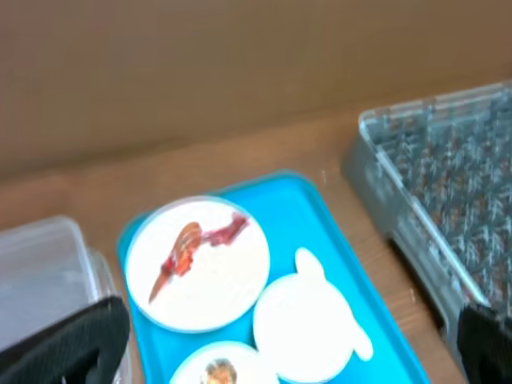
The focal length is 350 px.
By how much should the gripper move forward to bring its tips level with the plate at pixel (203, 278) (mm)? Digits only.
286
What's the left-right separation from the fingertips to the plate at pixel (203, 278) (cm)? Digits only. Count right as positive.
-11.9
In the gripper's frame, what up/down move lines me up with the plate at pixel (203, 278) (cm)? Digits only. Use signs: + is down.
22.8
